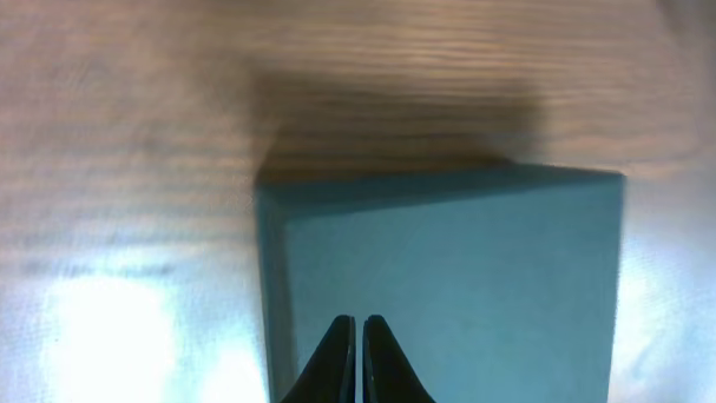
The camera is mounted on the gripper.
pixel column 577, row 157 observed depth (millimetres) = 321
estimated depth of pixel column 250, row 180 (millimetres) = 221
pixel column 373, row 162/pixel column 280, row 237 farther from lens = pixel column 373, row 162
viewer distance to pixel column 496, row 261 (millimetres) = 187
